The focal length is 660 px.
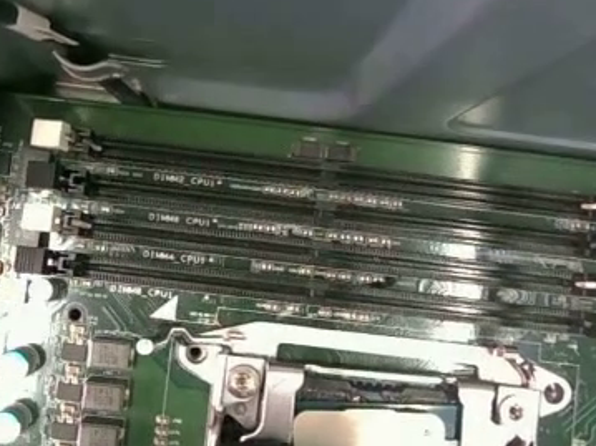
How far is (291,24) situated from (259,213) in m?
0.061

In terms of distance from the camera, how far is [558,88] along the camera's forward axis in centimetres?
13.8

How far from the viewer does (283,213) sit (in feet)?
0.566

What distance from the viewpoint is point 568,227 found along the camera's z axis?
0.598 feet

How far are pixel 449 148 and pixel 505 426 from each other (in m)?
0.072

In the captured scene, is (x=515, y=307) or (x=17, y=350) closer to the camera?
(x=17, y=350)

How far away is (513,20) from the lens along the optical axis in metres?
0.106

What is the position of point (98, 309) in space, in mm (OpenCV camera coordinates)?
(-51, 22, 165)

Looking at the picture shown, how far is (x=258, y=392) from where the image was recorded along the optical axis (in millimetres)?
165

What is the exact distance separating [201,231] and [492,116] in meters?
0.076

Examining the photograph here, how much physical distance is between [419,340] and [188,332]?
6.0cm

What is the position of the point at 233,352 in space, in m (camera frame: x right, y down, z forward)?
(-0.017, 0.033, 0.168)

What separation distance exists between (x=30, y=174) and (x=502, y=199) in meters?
0.120

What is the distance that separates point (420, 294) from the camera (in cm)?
17.7

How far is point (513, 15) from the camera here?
0.104 meters

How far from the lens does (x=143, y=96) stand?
0.169 metres

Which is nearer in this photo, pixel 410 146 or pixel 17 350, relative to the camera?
pixel 17 350

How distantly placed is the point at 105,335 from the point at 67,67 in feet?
0.222

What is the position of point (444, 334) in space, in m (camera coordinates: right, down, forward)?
(0.037, 0.029, 0.177)

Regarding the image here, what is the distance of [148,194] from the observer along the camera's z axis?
167 mm
